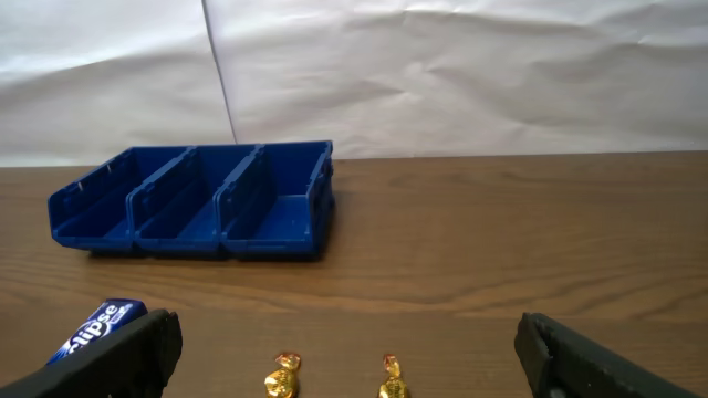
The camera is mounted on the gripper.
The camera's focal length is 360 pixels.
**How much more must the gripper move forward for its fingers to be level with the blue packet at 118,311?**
6.1 in

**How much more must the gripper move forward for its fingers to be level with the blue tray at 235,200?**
10.9 in

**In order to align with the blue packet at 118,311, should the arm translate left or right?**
Left

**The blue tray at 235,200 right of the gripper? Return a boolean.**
False

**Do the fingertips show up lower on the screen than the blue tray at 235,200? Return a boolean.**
True

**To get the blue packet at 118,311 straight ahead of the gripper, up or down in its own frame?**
Down

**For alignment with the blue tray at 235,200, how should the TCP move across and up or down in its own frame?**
Left: 5.3 in, down: 4.5 in

